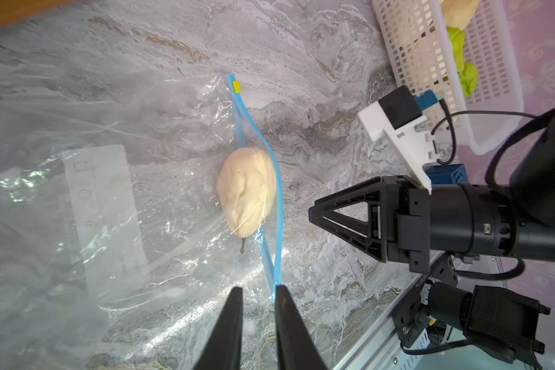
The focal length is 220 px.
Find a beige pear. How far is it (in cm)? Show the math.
Location: (247, 180)
Endpoints: (220, 199), (276, 183)
Size in the image = √((276 - 220)² + (199 - 183)²) = 58 px
Physical size ≈ 6.5 cm
Depth = focal length × physical size / size in the image = 220 × 6.5 / 58 = 24.7 cm
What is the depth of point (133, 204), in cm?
23.3
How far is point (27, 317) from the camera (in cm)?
19.3
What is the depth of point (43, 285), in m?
0.199
